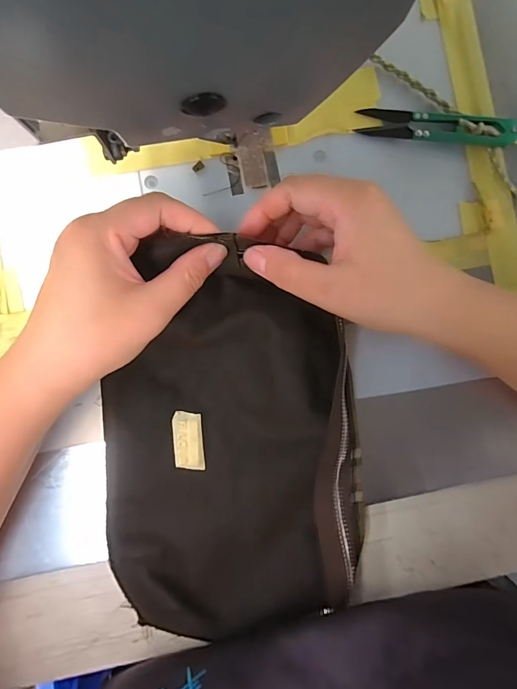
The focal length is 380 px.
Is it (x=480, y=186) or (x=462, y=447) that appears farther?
(x=462, y=447)

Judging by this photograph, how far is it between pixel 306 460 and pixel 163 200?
0.176 meters

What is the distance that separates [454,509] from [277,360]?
0.544 ft

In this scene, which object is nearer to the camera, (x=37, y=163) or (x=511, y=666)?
(x=511, y=666)

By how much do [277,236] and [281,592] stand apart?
8.64 inches

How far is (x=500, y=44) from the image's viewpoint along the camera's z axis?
25.0 centimetres

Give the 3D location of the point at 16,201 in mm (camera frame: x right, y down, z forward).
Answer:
(-161, -96, 241)

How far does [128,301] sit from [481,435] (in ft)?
1.178

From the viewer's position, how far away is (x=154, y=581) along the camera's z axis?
25.0 cm

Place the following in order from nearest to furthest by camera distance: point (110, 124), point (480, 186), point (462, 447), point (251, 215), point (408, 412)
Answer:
point (110, 124) → point (251, 215) → point (480, 186) → point (462, 447) → point (408, 412)

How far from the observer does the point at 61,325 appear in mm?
177

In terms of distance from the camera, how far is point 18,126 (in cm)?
11.4

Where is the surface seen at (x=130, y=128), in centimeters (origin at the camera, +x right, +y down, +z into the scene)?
(-4.4, -7.4, 12.1)

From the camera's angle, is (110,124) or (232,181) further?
(232,181)

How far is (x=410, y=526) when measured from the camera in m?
0.278

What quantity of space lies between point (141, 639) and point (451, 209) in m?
0.350

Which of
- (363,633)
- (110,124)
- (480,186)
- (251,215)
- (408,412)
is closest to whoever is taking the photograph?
(110,124)

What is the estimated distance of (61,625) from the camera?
0.875 ft

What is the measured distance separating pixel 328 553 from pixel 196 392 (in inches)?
5.11

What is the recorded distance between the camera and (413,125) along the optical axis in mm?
245

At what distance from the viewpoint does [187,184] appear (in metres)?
0.245

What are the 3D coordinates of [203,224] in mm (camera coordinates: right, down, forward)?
(-30, -67, 201)

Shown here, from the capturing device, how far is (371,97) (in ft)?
0.805
